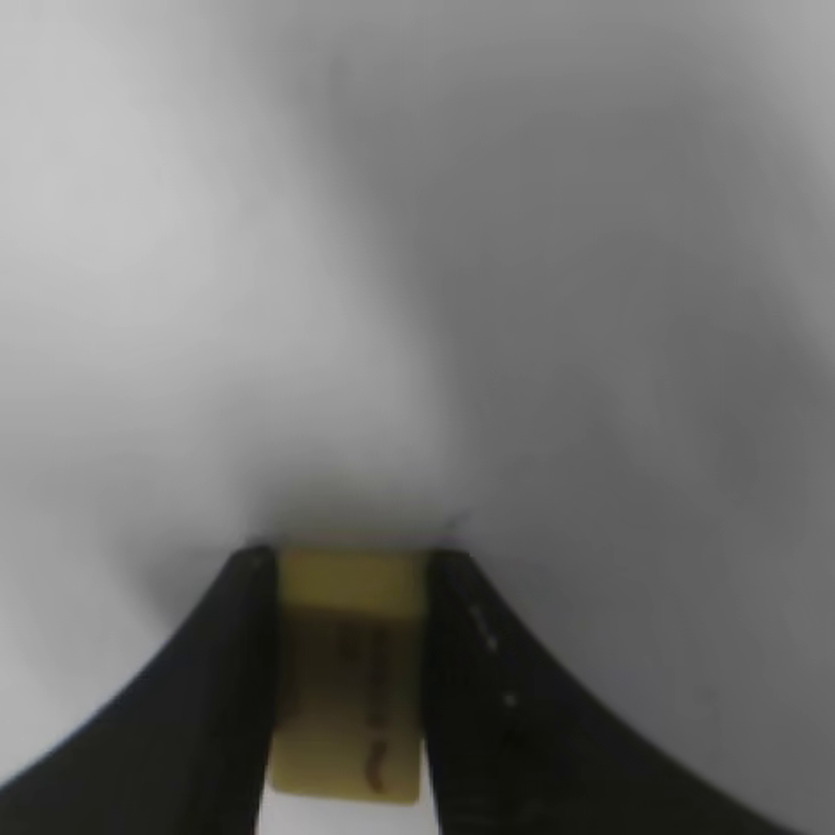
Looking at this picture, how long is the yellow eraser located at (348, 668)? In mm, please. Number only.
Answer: 33
